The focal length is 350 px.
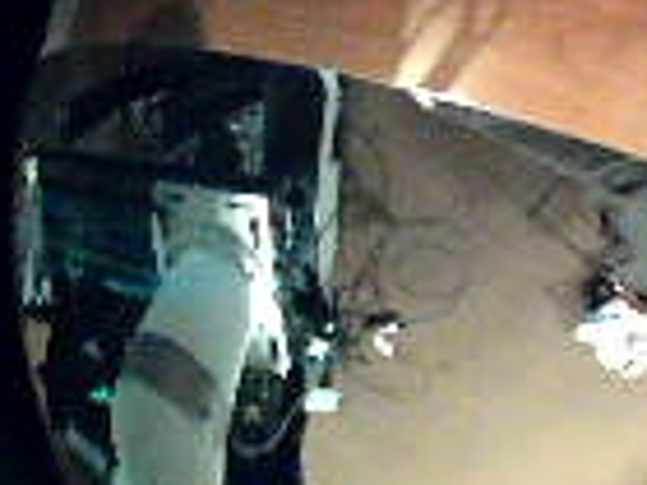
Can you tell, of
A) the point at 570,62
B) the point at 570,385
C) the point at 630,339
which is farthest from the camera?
the point at 570,385

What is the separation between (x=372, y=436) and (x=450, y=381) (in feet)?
1.70

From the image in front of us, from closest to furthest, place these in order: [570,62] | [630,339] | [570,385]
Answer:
[570,62] < [630,339] < [570,385]

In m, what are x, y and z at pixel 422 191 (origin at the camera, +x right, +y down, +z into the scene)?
(0.274, -0.145, 1.047)

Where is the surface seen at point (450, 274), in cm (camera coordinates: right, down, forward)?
(39.9, 10.8, 116.4)

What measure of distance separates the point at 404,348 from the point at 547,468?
150.1 centimetres

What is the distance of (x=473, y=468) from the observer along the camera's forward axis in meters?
1.80

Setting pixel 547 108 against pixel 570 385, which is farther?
pixel 570 385

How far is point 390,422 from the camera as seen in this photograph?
160.6 centimetres

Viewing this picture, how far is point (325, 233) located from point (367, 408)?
0.91m

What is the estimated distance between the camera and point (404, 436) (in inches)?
65.35

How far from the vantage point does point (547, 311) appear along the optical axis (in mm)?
1173

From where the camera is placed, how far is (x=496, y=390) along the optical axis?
1432 mm

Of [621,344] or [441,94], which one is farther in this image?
[621,344]

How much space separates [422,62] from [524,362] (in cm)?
147.0

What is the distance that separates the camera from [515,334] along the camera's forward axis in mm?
1252

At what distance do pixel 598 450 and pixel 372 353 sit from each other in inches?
69.88

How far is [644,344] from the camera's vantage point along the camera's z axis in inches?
35.42

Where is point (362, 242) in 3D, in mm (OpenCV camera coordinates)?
(118, 0, 1168)

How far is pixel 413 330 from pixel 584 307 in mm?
681

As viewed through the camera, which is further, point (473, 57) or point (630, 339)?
point (630, 339)

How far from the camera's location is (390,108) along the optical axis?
95.7 cm

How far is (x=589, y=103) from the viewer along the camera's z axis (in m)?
0.19
